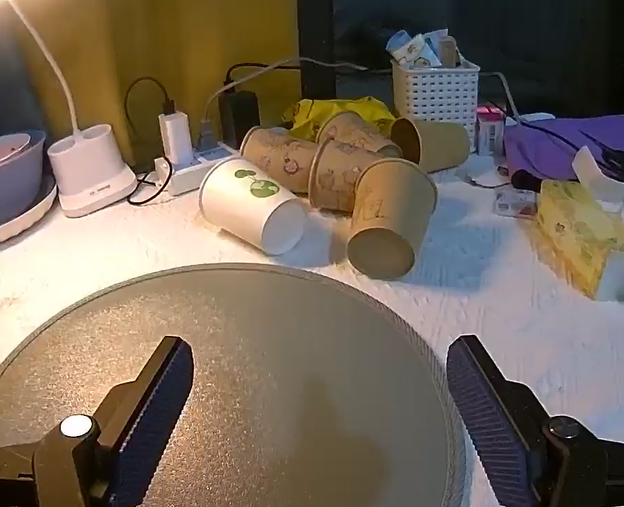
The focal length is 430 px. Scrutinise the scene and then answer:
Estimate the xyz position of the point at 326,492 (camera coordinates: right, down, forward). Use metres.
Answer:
(0.007, 0.118, 0.186)

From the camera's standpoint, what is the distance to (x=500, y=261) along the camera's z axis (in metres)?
0.329

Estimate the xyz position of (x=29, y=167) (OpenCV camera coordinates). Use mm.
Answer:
(-327, -93, 405)

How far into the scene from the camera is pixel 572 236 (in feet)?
0.950

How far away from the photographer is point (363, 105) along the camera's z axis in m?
0.511

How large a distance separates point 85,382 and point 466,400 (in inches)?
9.59

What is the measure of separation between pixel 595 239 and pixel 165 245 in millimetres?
374

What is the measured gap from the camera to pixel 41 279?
13.54 inches

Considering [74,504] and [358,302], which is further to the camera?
[358,302]

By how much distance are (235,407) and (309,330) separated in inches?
2.98

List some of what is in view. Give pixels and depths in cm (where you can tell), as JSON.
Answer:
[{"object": "power strip", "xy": [195, 170]}, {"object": "plate", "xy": [10, 231], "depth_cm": 39.2}, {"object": "lit desk lamp", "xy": [77, 163], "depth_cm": 45.5}, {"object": "white basket", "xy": [434, 90], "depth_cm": 47.0}, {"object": "yellow tissue box", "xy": [588, 239], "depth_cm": 27.7}, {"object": "brown cup", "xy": [389, 218], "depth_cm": 29.9}]

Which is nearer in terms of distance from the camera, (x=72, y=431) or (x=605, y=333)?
(x=72, y=431)

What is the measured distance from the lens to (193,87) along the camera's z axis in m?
0.490

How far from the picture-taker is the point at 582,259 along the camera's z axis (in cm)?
27.9

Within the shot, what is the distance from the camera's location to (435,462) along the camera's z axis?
0.193 meters

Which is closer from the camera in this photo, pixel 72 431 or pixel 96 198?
pixel 72 431

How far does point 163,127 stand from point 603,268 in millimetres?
472

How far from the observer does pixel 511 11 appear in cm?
70.6
